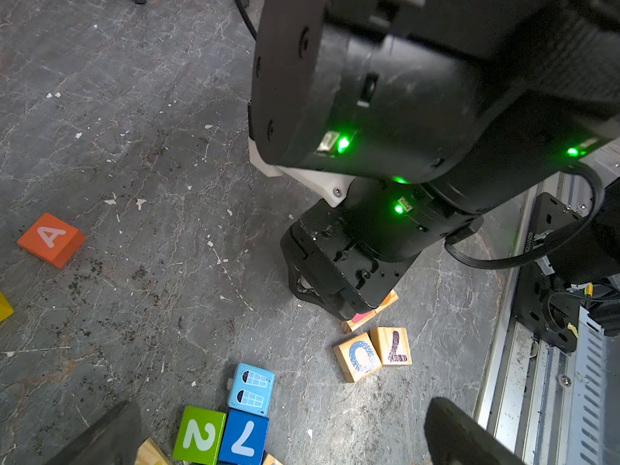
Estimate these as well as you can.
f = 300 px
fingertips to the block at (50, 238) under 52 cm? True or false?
true
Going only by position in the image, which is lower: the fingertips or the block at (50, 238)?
the fingertips
